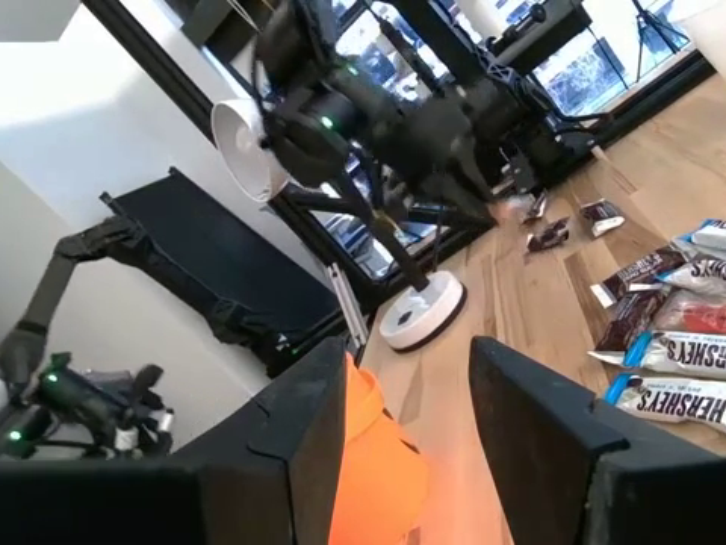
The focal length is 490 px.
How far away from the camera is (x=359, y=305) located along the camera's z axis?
0.90 metres

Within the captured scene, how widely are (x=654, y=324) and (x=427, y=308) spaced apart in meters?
0.33

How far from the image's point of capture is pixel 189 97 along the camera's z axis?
69.0 centimetres

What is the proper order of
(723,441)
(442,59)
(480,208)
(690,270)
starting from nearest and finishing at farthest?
(723,441) < (690,270) < (480,208) < (442,59)

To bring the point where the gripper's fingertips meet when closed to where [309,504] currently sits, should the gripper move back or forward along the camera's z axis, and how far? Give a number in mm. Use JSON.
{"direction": "back", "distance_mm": 40}

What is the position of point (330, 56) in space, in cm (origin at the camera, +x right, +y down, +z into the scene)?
(-2.9, -19.0, 43.5)

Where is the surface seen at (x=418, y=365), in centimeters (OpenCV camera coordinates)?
(6.7, 11.2, 59.5)

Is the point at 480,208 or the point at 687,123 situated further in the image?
the point at 687,123

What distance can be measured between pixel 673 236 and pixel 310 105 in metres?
0.33

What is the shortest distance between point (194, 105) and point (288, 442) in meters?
0.72

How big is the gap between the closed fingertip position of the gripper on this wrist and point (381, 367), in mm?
574

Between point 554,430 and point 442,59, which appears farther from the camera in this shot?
point 442,59

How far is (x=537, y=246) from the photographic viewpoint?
595mm

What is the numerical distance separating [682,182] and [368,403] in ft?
1.21

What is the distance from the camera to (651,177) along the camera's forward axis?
520 mm

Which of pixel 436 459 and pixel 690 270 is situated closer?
pixel 690 270

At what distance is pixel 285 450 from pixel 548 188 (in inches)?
28.63

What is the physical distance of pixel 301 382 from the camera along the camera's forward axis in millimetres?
82

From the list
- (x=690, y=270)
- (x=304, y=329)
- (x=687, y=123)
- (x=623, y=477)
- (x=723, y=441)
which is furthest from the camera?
(x=304, y=329)

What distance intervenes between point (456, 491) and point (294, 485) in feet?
1.15

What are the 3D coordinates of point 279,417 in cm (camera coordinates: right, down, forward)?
(-1.2, 2.0, 7.0)

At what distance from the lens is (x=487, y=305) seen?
0.57m

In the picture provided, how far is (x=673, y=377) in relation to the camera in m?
0.30

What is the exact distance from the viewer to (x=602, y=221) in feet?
1.70

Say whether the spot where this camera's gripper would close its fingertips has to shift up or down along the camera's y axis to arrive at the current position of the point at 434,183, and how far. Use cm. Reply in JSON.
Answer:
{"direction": "up", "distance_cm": 10.1}

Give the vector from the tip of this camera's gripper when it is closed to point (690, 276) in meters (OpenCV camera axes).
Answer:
(0.222, -0.016, 0.239)

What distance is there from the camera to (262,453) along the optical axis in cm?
6.0
